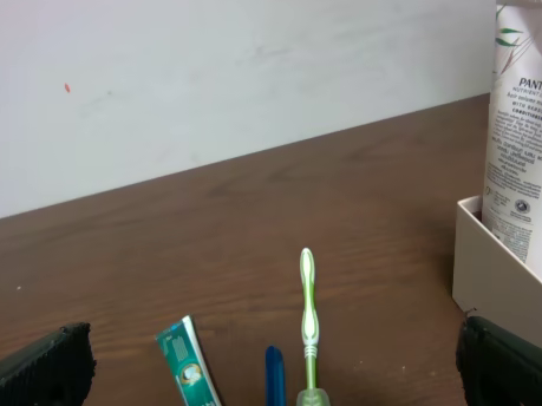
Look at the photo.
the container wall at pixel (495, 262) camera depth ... 22.4 cm
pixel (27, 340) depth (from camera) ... 36.6 cm
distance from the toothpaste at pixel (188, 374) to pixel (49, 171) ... 46.6 cm
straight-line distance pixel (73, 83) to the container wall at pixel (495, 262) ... 55.6 cm
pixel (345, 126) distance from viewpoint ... 62.6 cm
